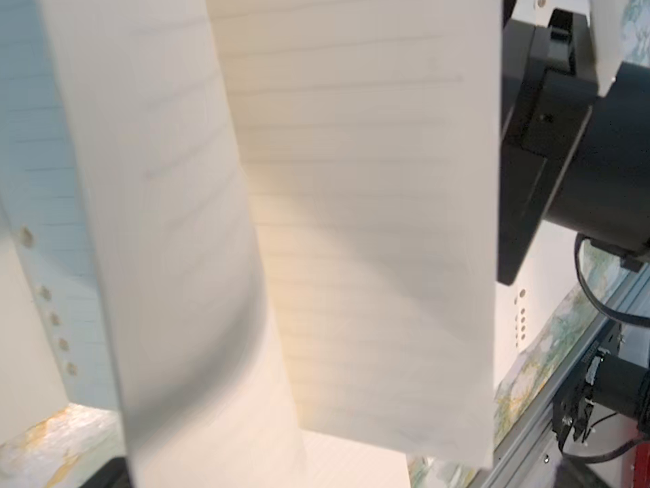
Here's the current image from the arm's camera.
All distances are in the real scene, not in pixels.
- spatial distance the point at (280,28) to the point at (51,465): 17.6 centimeters
- estimated 3D distance, the point at (415,90) to the point at (28,482): 19.0 centimeters
- estimated depth of the point at (28,482): 17.5 centimeters
